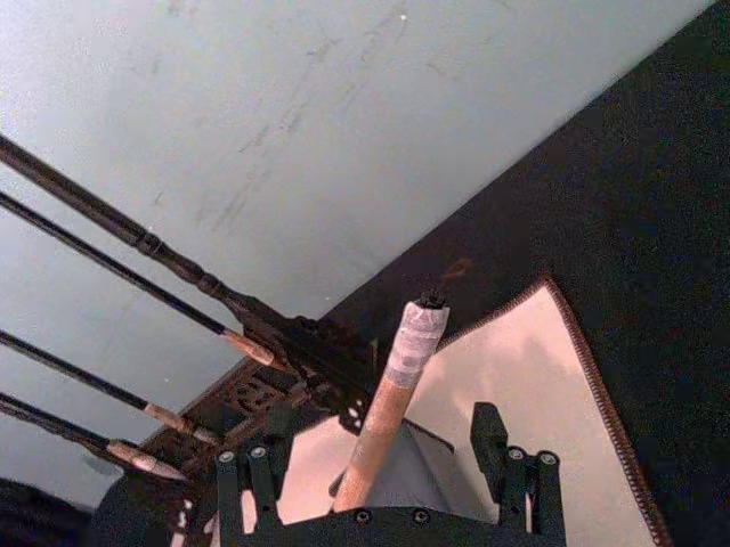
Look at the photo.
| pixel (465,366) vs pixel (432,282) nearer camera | Pixel (465,366) |
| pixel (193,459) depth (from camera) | 16.3 in |
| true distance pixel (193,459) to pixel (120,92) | 13.1 in |
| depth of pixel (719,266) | 8.2 in |
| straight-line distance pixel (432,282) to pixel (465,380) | 4.6 in |
